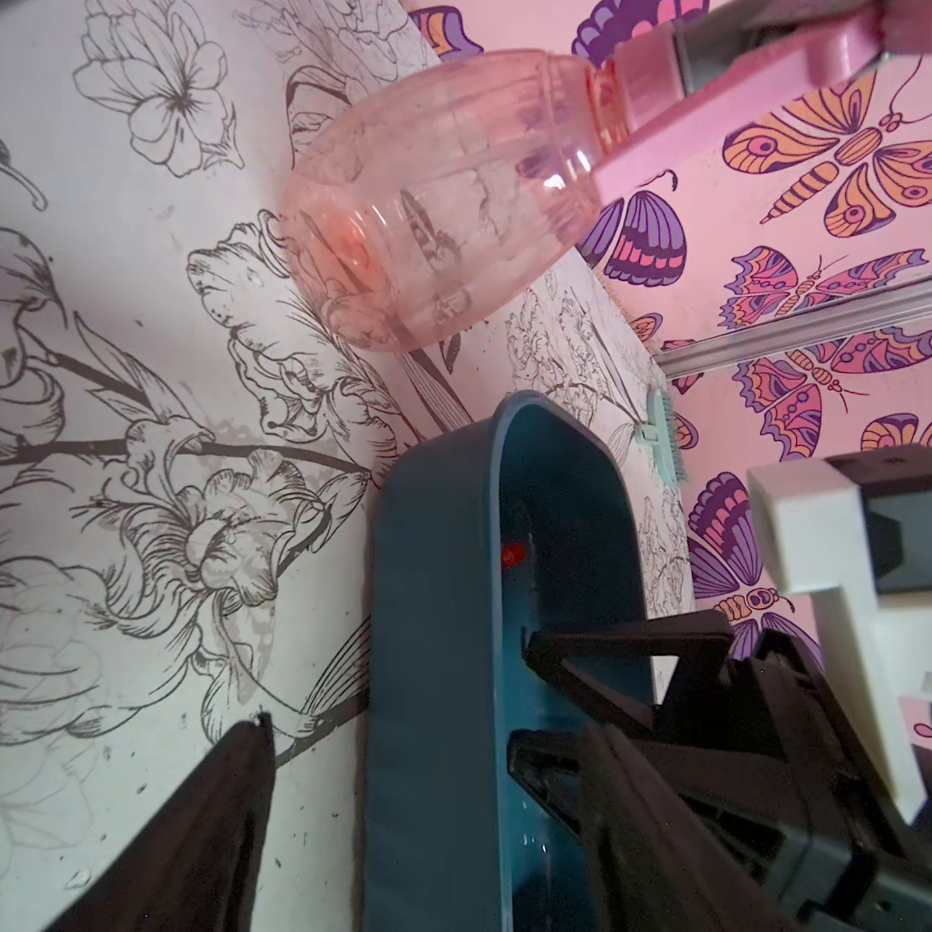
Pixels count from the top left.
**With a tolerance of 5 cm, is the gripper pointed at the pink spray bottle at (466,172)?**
no

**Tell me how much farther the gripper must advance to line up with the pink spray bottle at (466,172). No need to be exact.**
It's 12 cm.

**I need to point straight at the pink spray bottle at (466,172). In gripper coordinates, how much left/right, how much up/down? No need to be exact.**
You'd move 1 cm right and 9 cm up.

